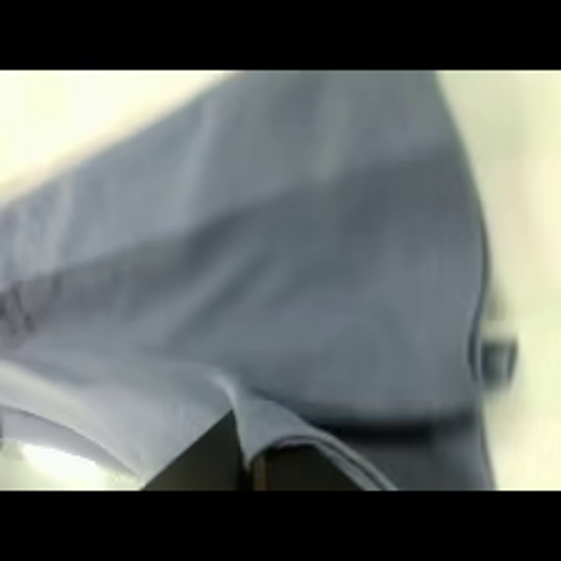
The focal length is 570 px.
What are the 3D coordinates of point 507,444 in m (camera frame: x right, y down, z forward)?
(0.092, 0.046, 0.200)

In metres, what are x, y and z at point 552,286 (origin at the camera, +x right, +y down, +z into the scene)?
(0.094, -0.008, 0.175)

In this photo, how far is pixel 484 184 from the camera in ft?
0.59

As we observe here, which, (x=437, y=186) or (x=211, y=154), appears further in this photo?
(x=211, y=154)

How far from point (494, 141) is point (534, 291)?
4.8 cm

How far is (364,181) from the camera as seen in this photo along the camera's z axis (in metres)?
0.21

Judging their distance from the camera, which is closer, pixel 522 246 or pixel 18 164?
pixel 522 246

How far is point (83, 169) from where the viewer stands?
1.070 ft

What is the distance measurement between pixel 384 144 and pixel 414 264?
44 millimetres

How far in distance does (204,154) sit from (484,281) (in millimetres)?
134

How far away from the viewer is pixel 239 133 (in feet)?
0.79

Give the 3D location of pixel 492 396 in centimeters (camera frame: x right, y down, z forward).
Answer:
(8.6, 3.0, 19.9)

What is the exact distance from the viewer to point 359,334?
23.1 centimetres

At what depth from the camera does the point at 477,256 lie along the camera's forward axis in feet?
0.62

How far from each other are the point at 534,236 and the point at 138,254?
7.53 inches

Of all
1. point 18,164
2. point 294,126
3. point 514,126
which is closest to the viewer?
point 514,126

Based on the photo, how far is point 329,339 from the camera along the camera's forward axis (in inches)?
9.44

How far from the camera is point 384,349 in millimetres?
224

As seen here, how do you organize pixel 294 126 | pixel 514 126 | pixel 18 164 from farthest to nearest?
1. pixel 18 164
2. pixel 294 126
3. pixel 514 126

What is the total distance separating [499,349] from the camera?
0.19m

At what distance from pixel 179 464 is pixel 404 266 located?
0.12 m

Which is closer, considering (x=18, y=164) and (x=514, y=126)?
(x=514, y=126)

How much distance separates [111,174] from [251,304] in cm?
11.4
